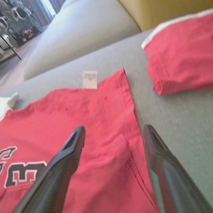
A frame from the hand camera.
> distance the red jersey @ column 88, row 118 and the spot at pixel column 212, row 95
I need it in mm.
About 172 millimetres.
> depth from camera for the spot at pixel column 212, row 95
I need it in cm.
About 18.0 centimetres.
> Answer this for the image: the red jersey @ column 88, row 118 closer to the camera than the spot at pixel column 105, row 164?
No.
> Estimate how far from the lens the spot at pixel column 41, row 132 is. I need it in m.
About 0.247 metres.
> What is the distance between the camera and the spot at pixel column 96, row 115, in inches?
About 8.8 inches.
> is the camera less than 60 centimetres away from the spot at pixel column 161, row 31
Yes.
